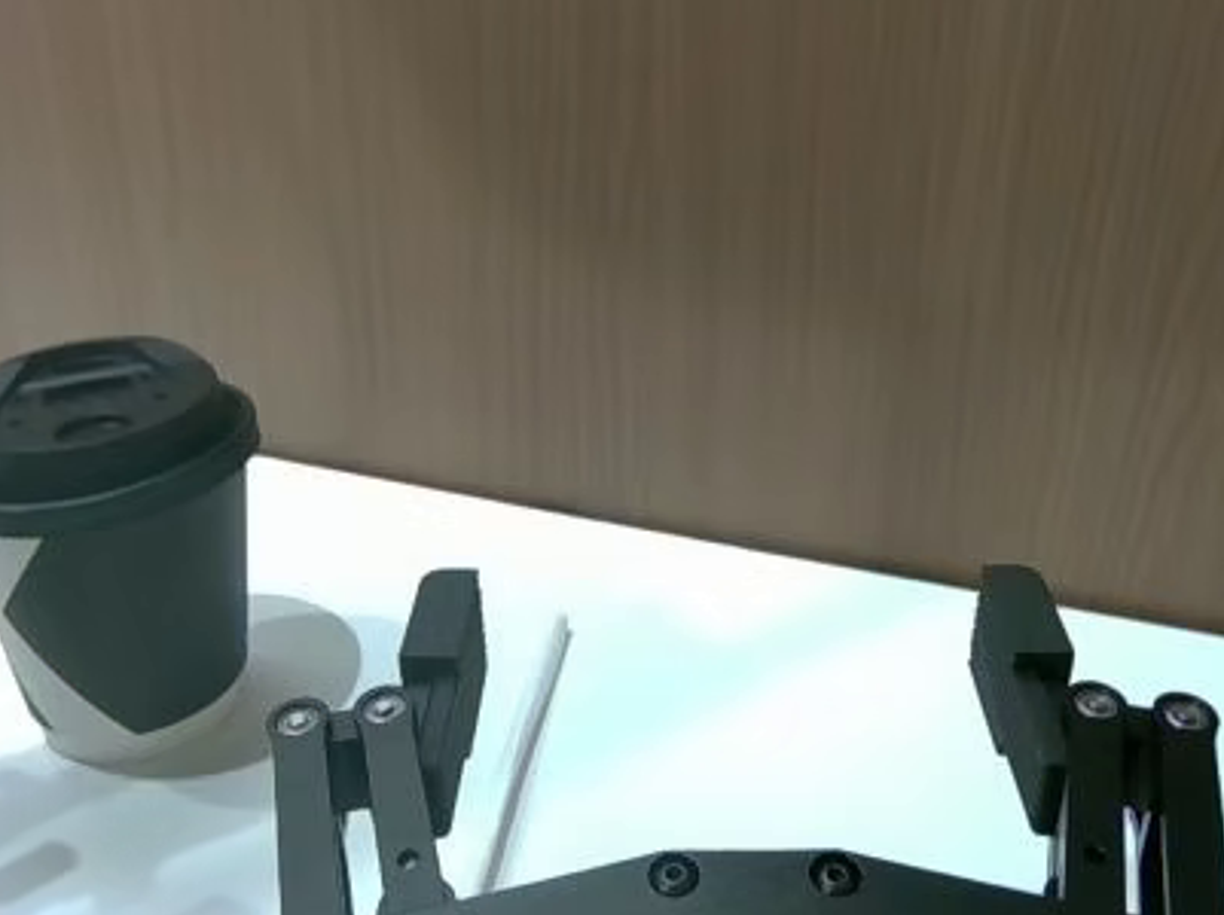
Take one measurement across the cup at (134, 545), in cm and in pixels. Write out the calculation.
Real size ≈ 12.4 cm
Edges: (42, 351), (218, 720)
Size in pixels = √((218 − 42)² + (720 − 351)²) = 409 px
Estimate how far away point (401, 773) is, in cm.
14.4
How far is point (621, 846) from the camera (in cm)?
33.0
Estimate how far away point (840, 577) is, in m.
0.448
